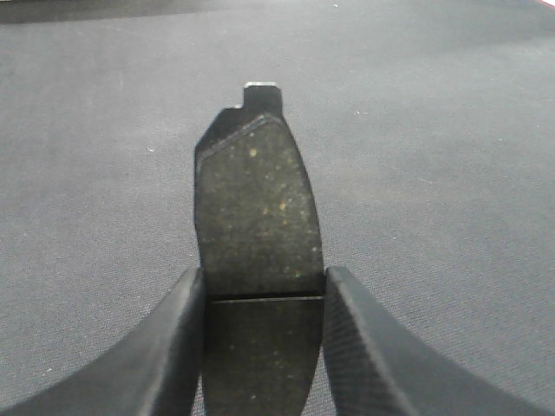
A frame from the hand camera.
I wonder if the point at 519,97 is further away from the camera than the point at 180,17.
No.
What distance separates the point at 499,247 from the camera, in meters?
About 0.414 meters.
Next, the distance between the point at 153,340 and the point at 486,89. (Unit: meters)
About 0.691 meters.
